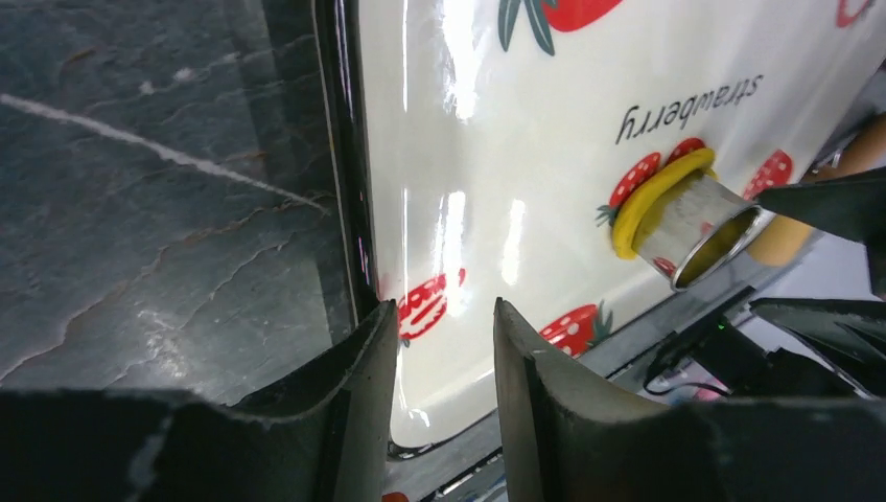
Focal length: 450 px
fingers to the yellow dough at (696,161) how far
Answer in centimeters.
approx. 16.5 centimeters
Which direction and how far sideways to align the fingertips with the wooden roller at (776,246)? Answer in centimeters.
28.7 centimeters right
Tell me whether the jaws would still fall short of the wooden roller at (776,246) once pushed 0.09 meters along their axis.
yes
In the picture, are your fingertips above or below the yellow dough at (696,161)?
below
